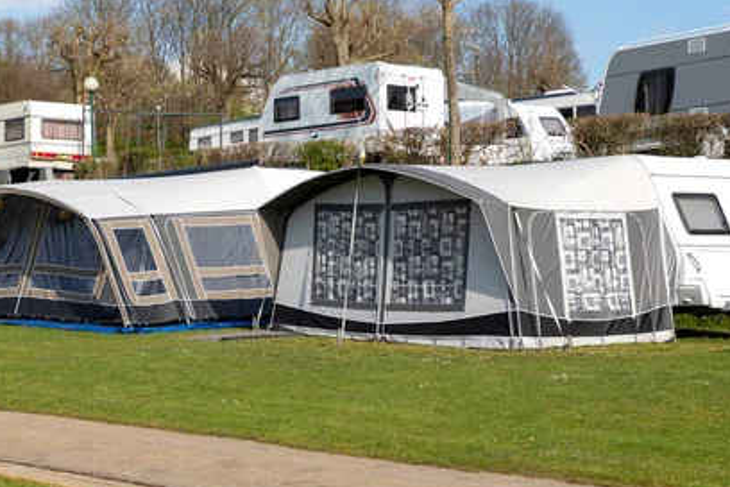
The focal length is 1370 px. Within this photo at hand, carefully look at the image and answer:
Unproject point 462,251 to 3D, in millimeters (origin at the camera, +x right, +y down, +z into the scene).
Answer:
(1220, 101, 17233)

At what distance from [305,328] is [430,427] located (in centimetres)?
887

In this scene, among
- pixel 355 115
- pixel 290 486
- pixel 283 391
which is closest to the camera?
pixel 290 486

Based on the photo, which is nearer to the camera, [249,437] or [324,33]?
[249,437]

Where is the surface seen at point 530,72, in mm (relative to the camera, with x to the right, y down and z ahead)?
(7914, -8183, 66086)

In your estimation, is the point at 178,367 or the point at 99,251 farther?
the point at 99,251

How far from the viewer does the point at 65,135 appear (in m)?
39.1

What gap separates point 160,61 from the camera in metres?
66.3

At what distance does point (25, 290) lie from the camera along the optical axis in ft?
72.2

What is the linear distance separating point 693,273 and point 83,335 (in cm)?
857

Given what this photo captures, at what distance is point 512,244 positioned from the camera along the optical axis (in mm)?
16477

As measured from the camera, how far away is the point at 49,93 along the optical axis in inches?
2751

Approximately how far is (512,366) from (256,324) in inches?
258

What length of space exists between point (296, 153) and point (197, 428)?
18024 mm

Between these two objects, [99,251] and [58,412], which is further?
[99,251]

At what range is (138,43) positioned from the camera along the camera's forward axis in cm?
6515

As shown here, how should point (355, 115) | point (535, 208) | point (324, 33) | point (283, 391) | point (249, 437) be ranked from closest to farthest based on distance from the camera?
point (249, 437)
point (283, 391)
point (535, 208)
point (355, 115)
point (324, 33)

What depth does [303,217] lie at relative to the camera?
19.9 metres

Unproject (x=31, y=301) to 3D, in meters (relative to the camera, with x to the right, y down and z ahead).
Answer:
(-5.38, 0.94, 21.86)

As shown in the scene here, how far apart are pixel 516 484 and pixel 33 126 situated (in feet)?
104

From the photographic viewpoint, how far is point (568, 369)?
46.2 feet

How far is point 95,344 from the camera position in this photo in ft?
59.4

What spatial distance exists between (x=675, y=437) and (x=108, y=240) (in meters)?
11.8
